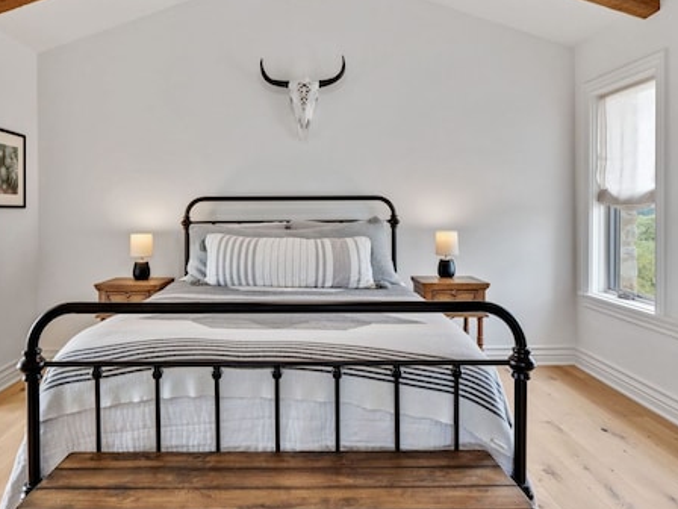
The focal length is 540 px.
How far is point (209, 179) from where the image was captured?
423cm

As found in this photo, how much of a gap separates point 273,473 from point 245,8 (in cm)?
371

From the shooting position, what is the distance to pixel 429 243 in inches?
174

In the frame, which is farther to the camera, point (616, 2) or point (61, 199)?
point (61, 199)

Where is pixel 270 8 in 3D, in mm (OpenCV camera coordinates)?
(-556, -1984, 4197)

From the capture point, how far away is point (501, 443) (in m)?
1.81

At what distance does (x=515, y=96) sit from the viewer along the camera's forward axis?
438 cm

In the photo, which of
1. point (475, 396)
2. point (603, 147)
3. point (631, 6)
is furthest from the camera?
point (603, 147)

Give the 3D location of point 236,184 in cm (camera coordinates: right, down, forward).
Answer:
(-82, -57, 425)

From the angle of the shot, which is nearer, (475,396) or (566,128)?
(475,396)

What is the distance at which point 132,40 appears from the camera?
413 centimetres

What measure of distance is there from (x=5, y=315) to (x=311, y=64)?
2.96m

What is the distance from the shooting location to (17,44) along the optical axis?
12.3ft

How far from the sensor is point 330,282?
337 centimetres

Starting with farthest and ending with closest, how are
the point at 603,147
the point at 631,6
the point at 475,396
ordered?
1. the point at 603,147
2. the point at 631,6
3. the point at 475,396

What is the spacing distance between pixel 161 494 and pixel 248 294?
5.68 ft

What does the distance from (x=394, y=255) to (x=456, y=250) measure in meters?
0.48

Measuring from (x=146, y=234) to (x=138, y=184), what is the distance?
0.42 m

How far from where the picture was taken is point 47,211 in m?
4.18

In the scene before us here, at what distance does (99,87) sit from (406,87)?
8.11 feet

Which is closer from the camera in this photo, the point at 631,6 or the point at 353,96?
the point at 631,6

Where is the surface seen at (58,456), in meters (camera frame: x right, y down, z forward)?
(-0.90, 0.65, 1.72)

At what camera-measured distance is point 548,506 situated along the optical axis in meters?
2.43
